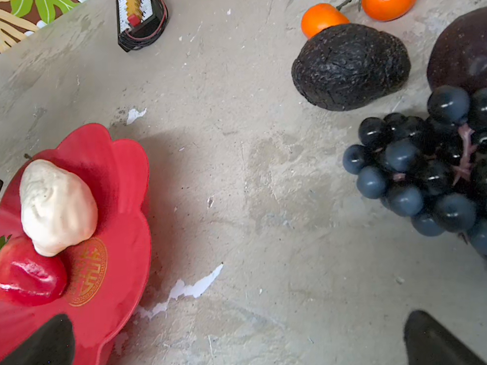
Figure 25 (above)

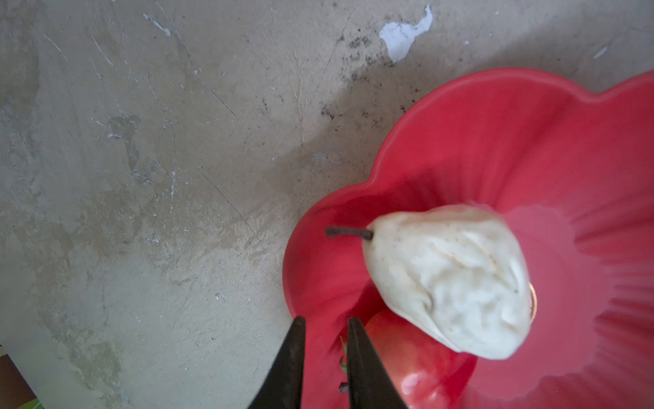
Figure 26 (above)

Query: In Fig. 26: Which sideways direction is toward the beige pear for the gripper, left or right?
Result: right
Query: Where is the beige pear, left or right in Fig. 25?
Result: left
